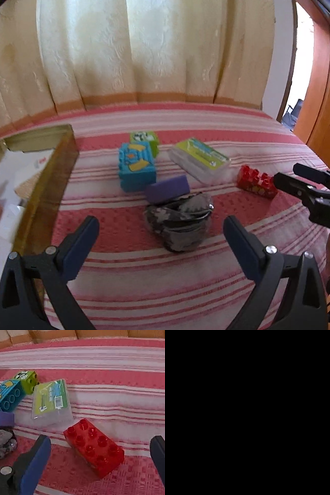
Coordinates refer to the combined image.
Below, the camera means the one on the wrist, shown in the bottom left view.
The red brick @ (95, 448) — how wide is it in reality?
3.2cm

